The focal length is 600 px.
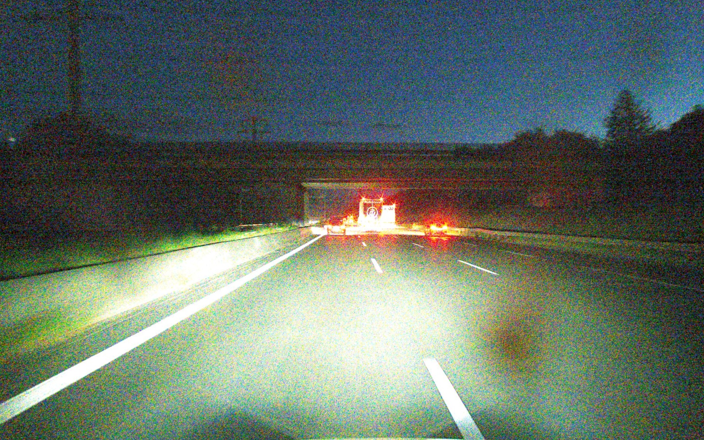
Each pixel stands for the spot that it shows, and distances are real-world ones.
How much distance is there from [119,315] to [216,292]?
10.6 ft

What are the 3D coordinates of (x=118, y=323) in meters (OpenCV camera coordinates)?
(-3.54, 1.50, 9.10)

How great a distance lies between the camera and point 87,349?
7.41 metres

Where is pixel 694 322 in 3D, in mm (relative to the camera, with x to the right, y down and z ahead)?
(5424, 1543, 9416)

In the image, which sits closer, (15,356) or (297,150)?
(15,356)

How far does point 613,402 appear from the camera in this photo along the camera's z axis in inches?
205

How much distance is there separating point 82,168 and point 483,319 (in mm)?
44979

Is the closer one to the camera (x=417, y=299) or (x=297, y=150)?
(x=417, y=299)

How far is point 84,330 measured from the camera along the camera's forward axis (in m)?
8.28

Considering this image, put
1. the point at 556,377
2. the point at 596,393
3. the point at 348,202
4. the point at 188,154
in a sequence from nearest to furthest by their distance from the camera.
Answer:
the point at 596,393 → the point at 556,377 → the point at 188,154 → the point at 348,202

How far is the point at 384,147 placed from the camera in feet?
158

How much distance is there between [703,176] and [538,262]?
643 inches

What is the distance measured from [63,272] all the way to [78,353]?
2163 millimetres

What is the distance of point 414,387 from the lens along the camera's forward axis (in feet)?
18.4

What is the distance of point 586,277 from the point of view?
16738mm

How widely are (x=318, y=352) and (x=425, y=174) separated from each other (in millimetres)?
44595

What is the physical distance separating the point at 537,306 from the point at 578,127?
68.8 metres

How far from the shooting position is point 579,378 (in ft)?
19.7

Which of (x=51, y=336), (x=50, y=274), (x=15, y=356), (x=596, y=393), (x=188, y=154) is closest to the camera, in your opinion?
(x=596, y=393)

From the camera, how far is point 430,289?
13.7 metres

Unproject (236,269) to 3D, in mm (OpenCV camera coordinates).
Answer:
(-3683, 1495, 19040)

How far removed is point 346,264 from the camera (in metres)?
21.4

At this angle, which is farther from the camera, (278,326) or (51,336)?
(278,326)
